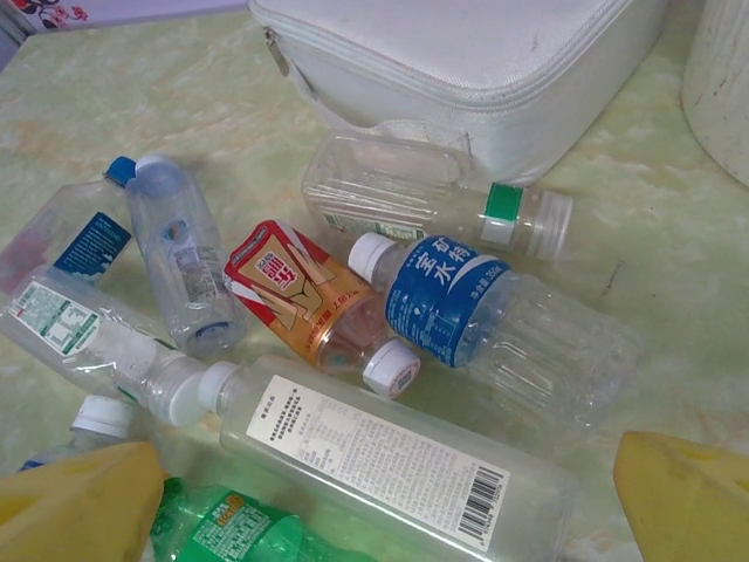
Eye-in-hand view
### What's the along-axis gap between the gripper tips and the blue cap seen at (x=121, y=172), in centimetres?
31.4 cm.

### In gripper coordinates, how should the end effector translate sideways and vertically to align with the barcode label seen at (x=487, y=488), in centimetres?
You'd move 4.4 cm right and 8.7 cm down.

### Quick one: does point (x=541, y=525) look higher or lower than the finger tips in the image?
In the image, point (x=541, y=525) appears lower than the finger tips.

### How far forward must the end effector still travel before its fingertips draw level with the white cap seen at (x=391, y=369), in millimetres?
The white cap seen at (x=391, y=369): 130 mm.

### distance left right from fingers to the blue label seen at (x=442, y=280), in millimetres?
From here, 31 mm right.

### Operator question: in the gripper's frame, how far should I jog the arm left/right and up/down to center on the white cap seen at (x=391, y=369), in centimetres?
Shift 0.5 cm right and 7.0 cm down.

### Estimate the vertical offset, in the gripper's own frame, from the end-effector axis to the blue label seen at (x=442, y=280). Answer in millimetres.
Move 25 mm down.

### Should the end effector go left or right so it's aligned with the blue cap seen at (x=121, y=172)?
My answer: left.

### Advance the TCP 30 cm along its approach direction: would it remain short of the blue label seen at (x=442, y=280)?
no

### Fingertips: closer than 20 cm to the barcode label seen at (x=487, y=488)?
yes

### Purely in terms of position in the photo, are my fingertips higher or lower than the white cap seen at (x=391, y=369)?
In the photo, the fingertips appear lower than the white cap seen at (x=391, y=369).

